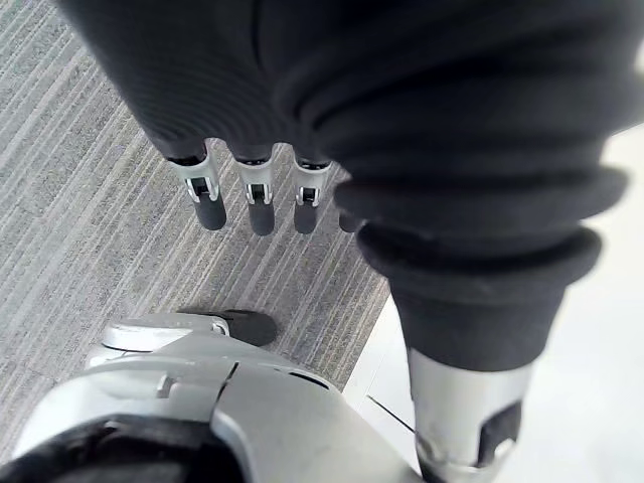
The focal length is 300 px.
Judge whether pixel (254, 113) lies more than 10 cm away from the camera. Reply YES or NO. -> NO
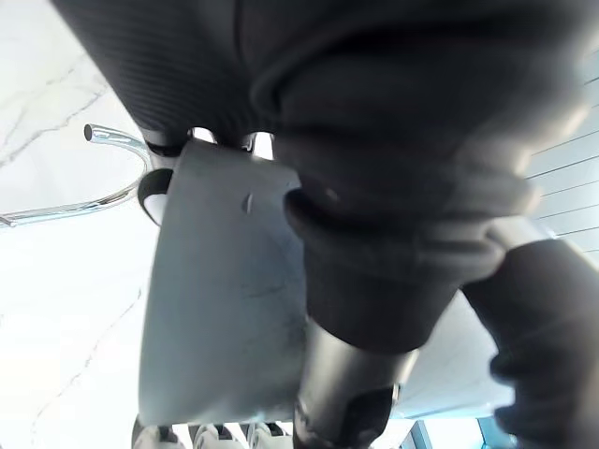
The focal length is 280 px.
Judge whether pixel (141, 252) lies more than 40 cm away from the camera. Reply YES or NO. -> YES
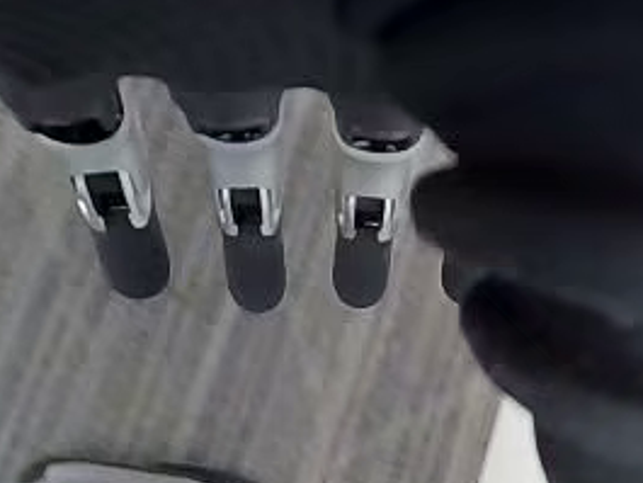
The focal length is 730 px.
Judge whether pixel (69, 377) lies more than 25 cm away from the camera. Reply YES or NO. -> YES
